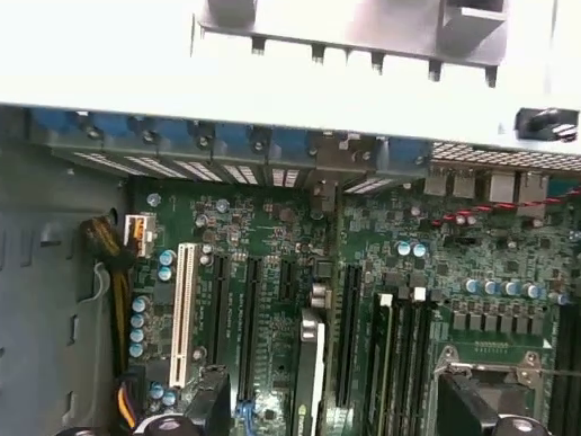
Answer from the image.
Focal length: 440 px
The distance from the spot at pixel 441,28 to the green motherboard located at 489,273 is 16.2 cm.
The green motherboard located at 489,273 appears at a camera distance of 28.0 cm.
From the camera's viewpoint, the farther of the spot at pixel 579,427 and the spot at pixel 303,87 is the spot at pixel 579,427.
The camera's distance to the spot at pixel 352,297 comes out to 27.0 cm.
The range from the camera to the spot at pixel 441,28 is 29.0 cm.
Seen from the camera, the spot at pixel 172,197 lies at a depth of 27.7 cm.
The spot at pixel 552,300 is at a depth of 27.8 cm.
